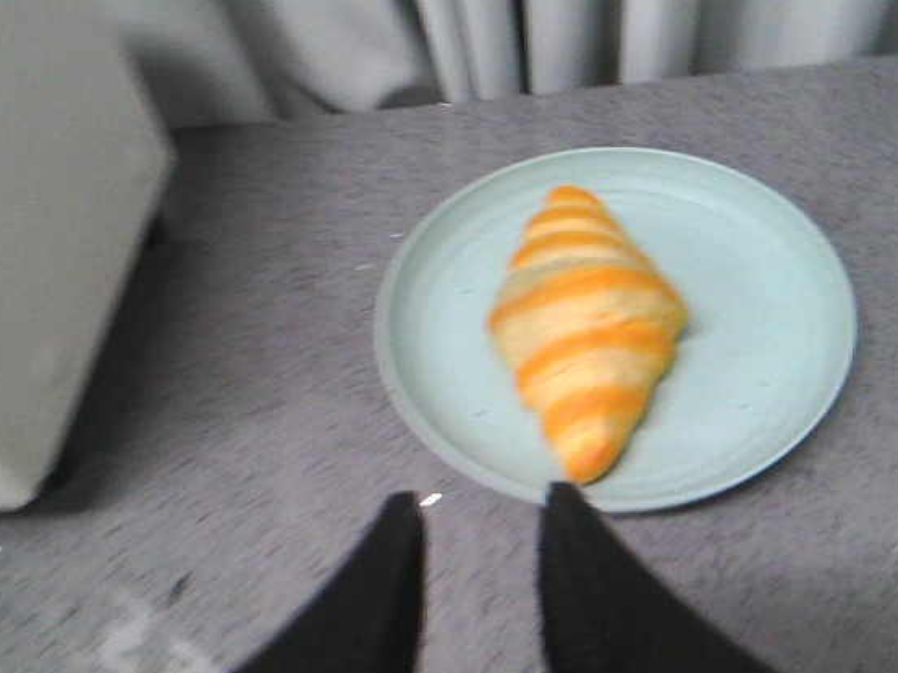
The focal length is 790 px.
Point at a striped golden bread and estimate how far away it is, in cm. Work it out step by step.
Location: (586, 319)
Opposite edges: (499, 292), (659, 378)
Size in the image = sqrt((659 - 499)^2 + (378 - 292)^2) = 182 px
True size: about 7.6 cm
Depth = focal length * true size / size in the image = 790 * 7.6 / 182 = 33.0 cm
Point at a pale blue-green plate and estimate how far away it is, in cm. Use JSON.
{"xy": [766, 348], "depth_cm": 34.4}
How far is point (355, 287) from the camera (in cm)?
40.2
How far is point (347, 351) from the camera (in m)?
0.376
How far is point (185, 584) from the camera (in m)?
0.310
